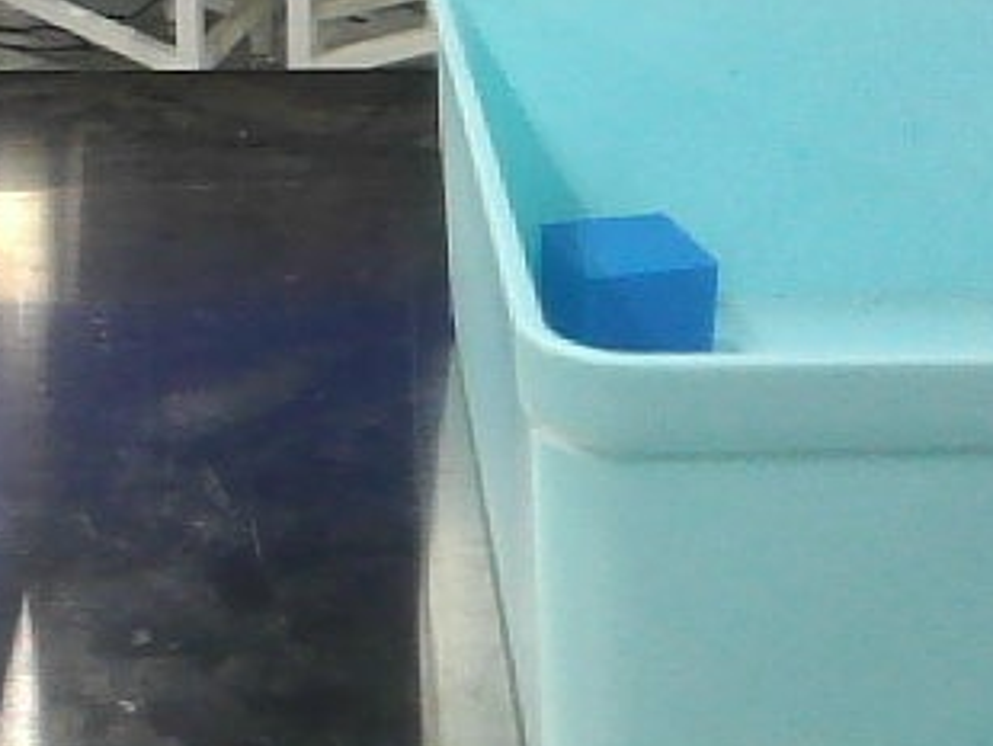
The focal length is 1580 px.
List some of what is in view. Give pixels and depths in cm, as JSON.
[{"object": "white metal frame", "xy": [180, 17], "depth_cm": 288.5}, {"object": "blue foam cube", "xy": [645, 280], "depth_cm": 38.2}]
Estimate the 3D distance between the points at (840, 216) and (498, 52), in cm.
10.6
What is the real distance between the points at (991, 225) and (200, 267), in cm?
36.0
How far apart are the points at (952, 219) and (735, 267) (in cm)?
6.2
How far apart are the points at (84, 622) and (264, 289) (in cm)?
39.4
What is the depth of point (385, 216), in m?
0.69
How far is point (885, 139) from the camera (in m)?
0.43
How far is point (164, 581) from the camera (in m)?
0.33
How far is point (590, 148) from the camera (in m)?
0.43
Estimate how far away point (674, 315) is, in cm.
38.5
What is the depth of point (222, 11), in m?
3.29
